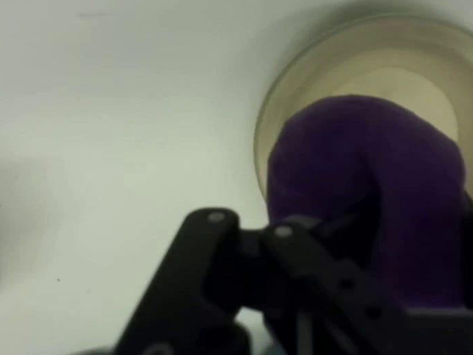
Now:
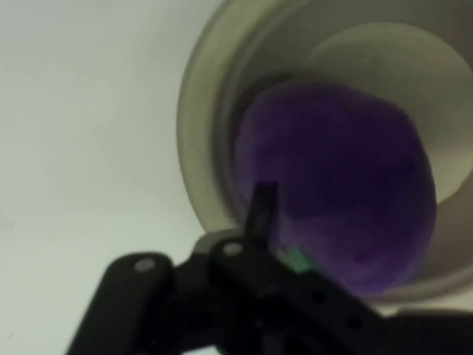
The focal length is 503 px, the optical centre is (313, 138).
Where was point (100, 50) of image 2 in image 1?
[159, 82]
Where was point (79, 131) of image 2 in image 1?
[143, 140]
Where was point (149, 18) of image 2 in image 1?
[195, 60]
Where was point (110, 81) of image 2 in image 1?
[166, 104]
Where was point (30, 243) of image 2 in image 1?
[104, 221]
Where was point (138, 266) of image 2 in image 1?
on the gripper
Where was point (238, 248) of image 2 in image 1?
on the gripper
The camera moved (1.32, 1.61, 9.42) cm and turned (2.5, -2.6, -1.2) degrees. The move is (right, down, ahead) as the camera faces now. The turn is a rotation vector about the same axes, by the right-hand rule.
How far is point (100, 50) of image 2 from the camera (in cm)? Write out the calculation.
Same point in image 1: (159, 82)
Lens distortion: small
Without the rotation = (159, 82) rotated by (-2.5, 2.6, 1.2) degrees = (185, 102)
Shift in x = 185 - 100 = 85 px
Pixels from centre = 185 - 313 = -128 px
Depth = (focal length * move right - pixels from centre * move ahead) / shift = (503 * 1.32 - (-128) * 9.42) / 85 = (663.96 - (-1205.76)) / 85 = 1869.72 / 85 = 22.0 cm
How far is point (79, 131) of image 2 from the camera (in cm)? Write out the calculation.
Same point in image 1: (143, 140)
Lens distortion: small
Without the rotation = (143, 140) rotated by (-2.5, 2.6, 1.2) degrees = (168, 159)
Shift in x = 168 - 79 = 89 px
Pixels from centre = 168 - 313 = -145 px
Depth = (focal length * move right - pixels from centre * move ahead) / shift = (503 * 1.32 - (-145) * 9.42) / 89 = (663.96 - (-1365.9)) / 89 = 2029.86 / 89 = 22.8 cm
